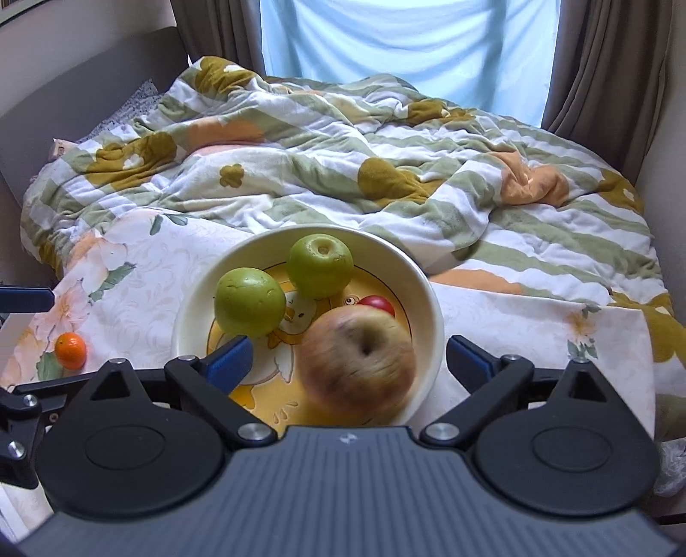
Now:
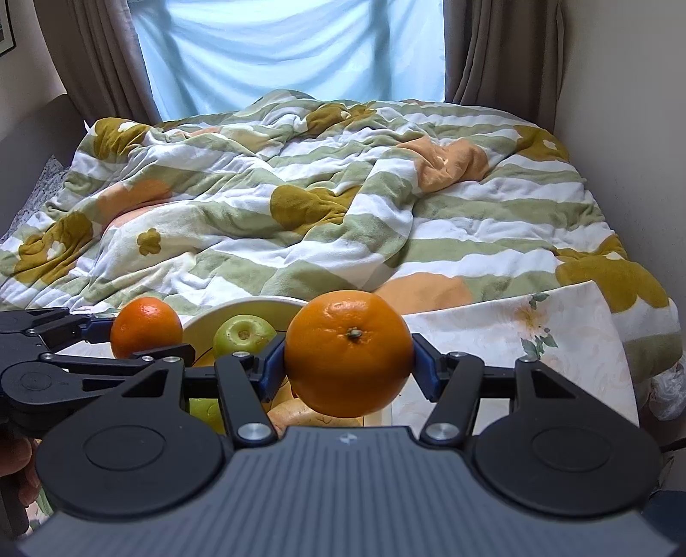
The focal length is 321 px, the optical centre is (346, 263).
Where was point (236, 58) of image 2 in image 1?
[351, 35]
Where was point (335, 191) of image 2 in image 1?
[422, 178]
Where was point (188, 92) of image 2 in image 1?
[297, 55]
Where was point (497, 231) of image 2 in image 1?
[562, 257]
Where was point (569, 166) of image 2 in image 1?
[642, 220]
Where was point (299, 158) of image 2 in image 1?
[393, 140]
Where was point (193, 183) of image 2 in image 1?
[286, 135]
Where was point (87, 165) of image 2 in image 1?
[185, 94]
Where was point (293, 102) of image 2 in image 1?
[398, 89]
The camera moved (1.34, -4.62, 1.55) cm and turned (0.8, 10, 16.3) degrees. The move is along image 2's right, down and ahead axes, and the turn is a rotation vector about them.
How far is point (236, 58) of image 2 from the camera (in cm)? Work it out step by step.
In image 1: (351, 35)
Lens distortion: too large to triangulate
Depth by eye ≈ 108.8 cm
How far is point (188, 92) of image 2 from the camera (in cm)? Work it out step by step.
In image 1: (297, 55)
Lens distortion: too large to triangulate
Depth by eye ≈ 118.8 cm
